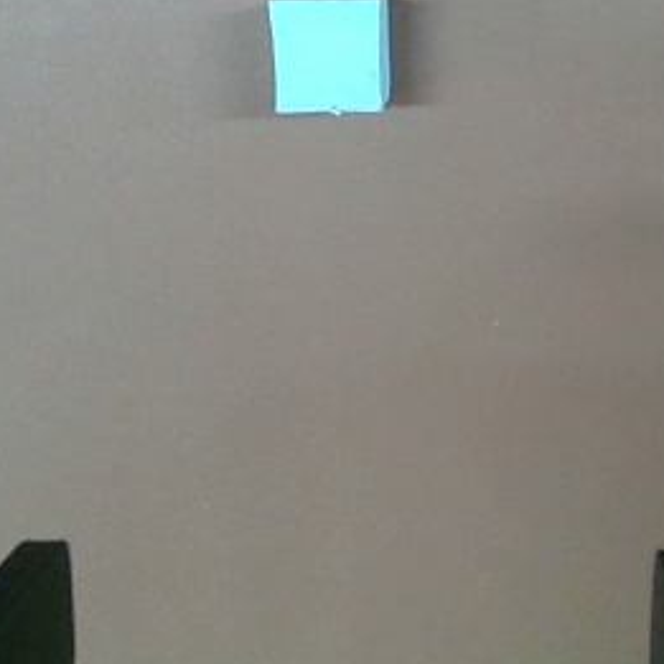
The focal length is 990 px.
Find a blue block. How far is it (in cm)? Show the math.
Pixel: (329, 39)
Edge pixels: (277, 57), (388, 53)
Apparent size = sqrt((388 - 277)^2 + (57 - 53)^2) = 111 px
Actual size ≈ 5.9 cm
Distance from the camera = focal length * actual size / apparent size = 990 * 5.9 / 111 = 52.6 cm
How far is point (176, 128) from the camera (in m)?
0.59
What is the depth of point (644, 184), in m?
0.59
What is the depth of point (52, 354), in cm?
63.3
